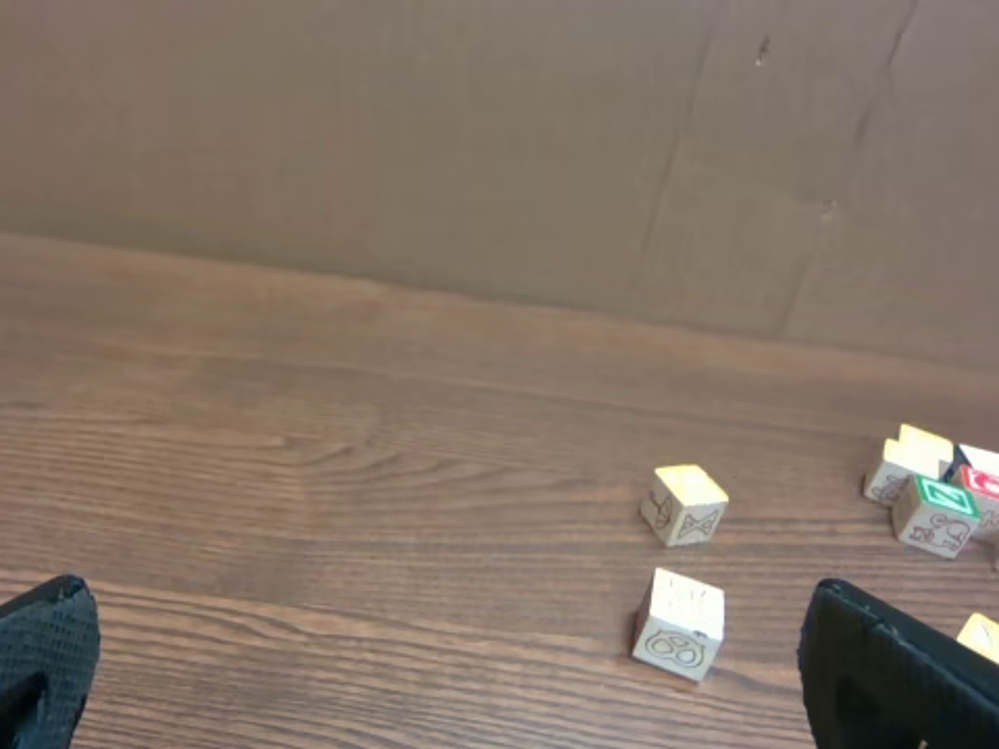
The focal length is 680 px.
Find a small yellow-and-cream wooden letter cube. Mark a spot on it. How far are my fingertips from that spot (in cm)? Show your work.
Where the fingertips would meet: at (433, 615), depth ≈ 9.5 cm
Small yellow-and-cream wooden letter cube: at (683, 506), depth ≈ 34.9 cm
Forward = object depth − fingertip depth = 34.9 − 9.5 = 25.4 cm
Right of the fingertips ≈ 12.7 cm
Down from the fingertips ≈ 3.4 cm
Distance = √(forward² + right² + down²) = √(25.4² + 12.7² + 3.4²) = 28.6 cm
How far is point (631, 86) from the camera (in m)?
0.536
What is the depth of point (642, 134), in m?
0.553
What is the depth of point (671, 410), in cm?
48.7
